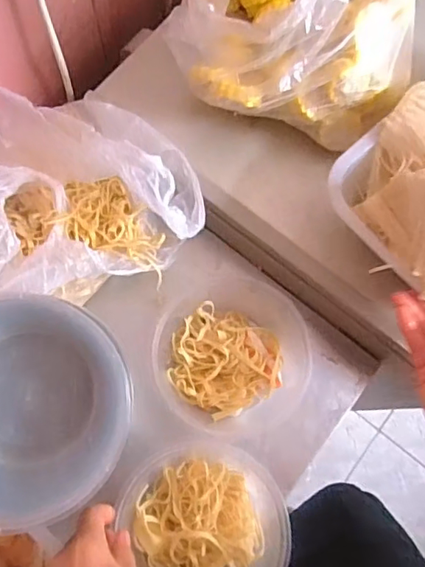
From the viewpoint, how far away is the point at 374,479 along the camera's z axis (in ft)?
4.572

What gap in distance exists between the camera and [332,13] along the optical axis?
1.494 feet

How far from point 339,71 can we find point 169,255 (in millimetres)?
242

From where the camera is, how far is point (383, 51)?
0.524 metres

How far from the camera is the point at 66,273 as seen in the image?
0.486 metres

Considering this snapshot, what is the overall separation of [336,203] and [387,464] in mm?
1066

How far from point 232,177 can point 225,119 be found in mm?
67

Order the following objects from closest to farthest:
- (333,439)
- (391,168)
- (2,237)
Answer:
1. (2,237)
2. (391,168)
3. (333,439)

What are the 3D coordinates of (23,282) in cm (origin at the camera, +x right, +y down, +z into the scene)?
(-16.8, -0.1, 48.1)

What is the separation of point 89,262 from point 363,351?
329 millimetres

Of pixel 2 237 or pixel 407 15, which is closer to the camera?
pixel 2 237

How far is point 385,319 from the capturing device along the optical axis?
1.776 ft

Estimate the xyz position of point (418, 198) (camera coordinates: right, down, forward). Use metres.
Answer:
(0.171, -0.071, 0.451)

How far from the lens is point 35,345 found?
1.533 feet

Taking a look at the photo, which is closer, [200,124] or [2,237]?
[2,237]

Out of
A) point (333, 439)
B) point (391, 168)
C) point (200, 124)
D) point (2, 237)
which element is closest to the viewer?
point (2, 237)

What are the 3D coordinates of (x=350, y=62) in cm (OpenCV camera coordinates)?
(13.0, -20.9, 50.7)

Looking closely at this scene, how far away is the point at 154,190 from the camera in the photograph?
43.5cm

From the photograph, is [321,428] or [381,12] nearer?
[381,12]

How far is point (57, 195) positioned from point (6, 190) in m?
0.058

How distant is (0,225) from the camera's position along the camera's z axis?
1.523 ft

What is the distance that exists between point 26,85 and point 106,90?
3.52 inches

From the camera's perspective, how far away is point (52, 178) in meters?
0.529
